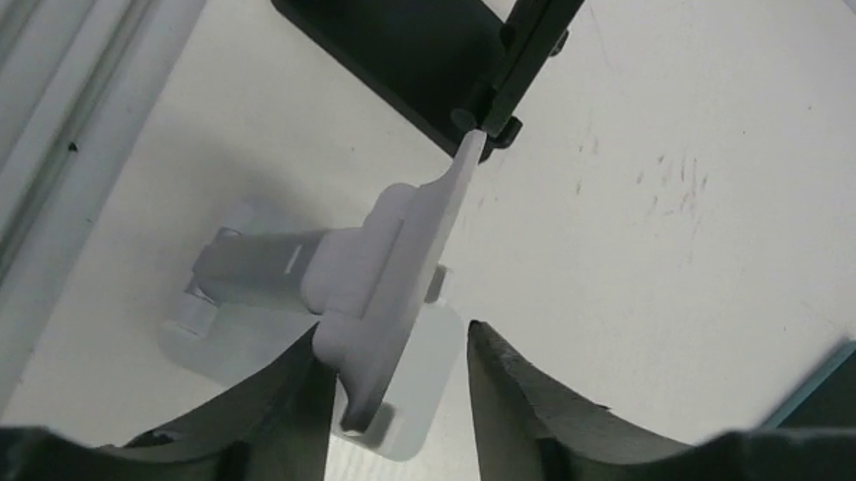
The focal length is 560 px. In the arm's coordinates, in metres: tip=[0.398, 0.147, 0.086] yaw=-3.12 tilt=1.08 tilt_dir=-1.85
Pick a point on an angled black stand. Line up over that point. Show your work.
Angled black stand: pixel (392, 21)
Spot straight below the gripper: (309, 334)
Error right in the picture ~ 0.030 m
Error up in the picture ~ 0.131 m
Picture right, in the arm's axes = (cos(yaw), sin(yaw)) = (cos(-3.12), sin(-3.12)) = (-1.000, -0.022)
Picture up, in the arm's axes = (-sin(yaw), cos(yaw)) = (0.022, -1.000)
Move = error right * picture right + error up * picture up = 0.030 * (-1.000, -0.022) + 0.131 * (0.022, -1.000) = (-0.027, -0.132) m
Goal = tip + move = (0.398, 0.147) + (-0.027, -0.132) = (0.371, 0.015) m
Distance to move = sqrt((-0.027)**2 + (-0.132)**2) = 0.135 m
Already lined up (within 0.02 m)? 0.135 >= 0.02, so no
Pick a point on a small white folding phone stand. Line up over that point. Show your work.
Small white folding phone stand: pixel (377, 275)
Spot straight below the gripper: (309, 334)
Error right in the picture ~ -0.024 m (as if seen from straight overhead; perspective puts the point's pixel right of the landing spot)
Error up in the picture ~ 0.011 m
Picture right, in the arm's axes = (cos(yaw), sin(yaw)) = (cos(-3.12), sin(-3.12)) = (-1.000, -0.022)
Picture up, in the arm's axes = (-sin(yaw), cos(yaw)) = (0.022, -1.000)
Move = error right * picture right + error up * picture up = -0.024 * (-1.000, -0.022) + 0.011 * (0.022, -1.000) = (0.024, -0.010) m
Goal = tip + move = (0.398, 0.147) + (0.024, -0.010) = (0.422, 0.137) m
Distance to move = sqrt(0.024**2 + (-0.010)**2) = 0.026 m
Already lined up (within 0.02 m)? 0.026 >= 0.02, so no
